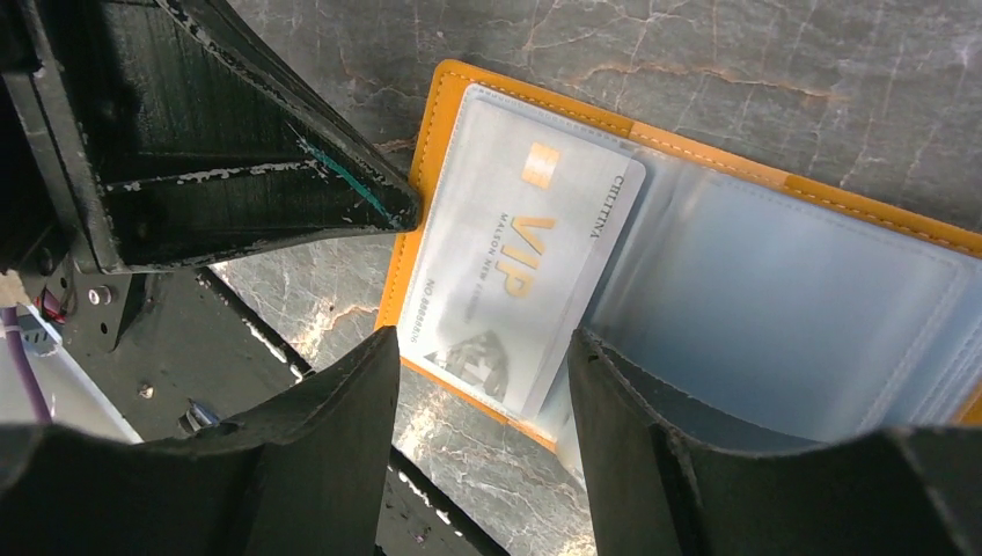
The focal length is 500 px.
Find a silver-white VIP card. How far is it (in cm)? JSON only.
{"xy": [536, 188], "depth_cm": 14.0}
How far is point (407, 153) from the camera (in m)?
0.17
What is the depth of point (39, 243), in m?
0.11
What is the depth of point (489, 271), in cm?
15.1
